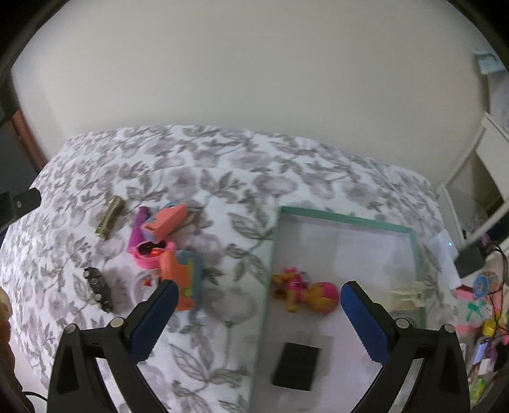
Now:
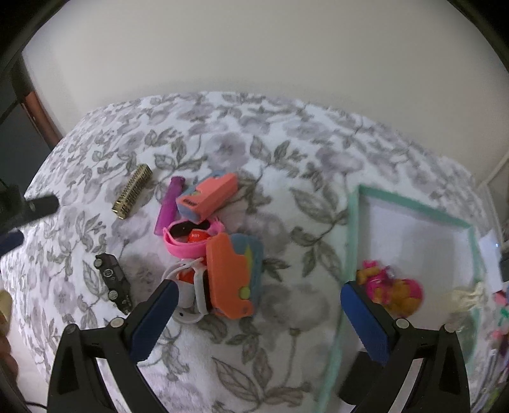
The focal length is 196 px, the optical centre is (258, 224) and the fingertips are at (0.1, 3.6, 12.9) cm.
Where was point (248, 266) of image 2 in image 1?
[189, 273]
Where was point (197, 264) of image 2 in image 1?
[153, 272]
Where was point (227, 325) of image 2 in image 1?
[179, 318]
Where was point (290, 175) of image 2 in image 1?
[229, 202]
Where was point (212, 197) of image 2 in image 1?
[167, 223]
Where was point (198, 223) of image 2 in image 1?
[157, 243]
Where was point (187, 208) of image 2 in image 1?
[148, 232]
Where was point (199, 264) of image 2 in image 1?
[155, 272]
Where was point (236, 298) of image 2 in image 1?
[181, 297]
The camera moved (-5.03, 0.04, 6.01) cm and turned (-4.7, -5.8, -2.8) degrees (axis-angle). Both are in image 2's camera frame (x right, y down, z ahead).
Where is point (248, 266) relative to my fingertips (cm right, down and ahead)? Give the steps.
Match in image 1: (189, 273)
Lens distortion: too large to triangulate
Estimated depth ≈ 16.3 cm
Right of the camera = (x − centre x) × depth / focal length = (248 − 258) × 16.3 / 196 = -0.8 cm
Down from the camera = (y − centre y) × depth / focal length = (266 − 224) × 16.3 / 196 = 3.5 cm
Offset = (right, down, depth) − fingertips = (-0.8, 3.5, 16.3) − (0.1, 3.6, 12.9) = (-0.9, -0.1, 3.4) cm
Is that point where the fingertips would close? no
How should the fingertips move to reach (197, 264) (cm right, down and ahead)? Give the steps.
Match in image 1: (153, 272)
Lens distortion: too large to triangulate
Estimated depth ≈ 14.9 cm
Right of the camera ≈ -4.9 cm
Down from the camera ≈ 3.2 cm
Offset = (right, down, depth) − fingertips = (-4.9, 3.2, 14.9) − (0.1, 3.6, 12.9) = (-5.0, -0.4, 2.0) cm
Is that point where the fingertips would close? no
